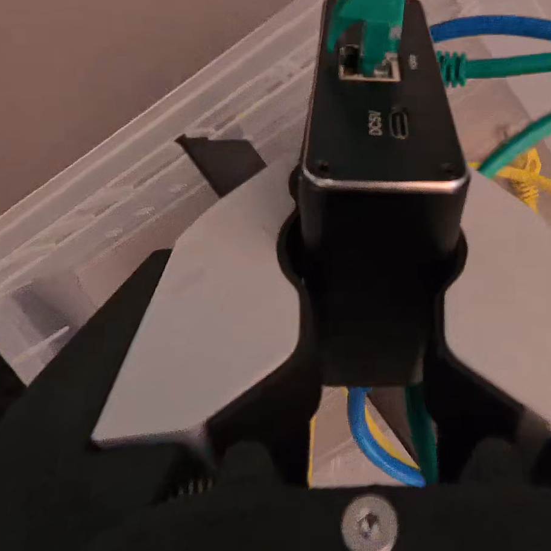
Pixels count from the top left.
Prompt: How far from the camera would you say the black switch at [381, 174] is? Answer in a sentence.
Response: The camera is 7.6cm from the black switch at [381, 174].

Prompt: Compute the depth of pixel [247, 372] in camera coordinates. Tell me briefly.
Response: About 7.6cm from the camera.

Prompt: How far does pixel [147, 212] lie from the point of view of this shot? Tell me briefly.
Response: 27.5cm or so.

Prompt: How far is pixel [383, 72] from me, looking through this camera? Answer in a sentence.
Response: It's roughly 9.2cm from the lens.

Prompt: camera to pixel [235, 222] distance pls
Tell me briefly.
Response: About 10.5cm from the camera.

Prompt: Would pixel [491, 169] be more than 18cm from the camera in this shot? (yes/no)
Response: no

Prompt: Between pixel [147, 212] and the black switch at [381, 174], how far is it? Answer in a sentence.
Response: I'd say 21.6cm.

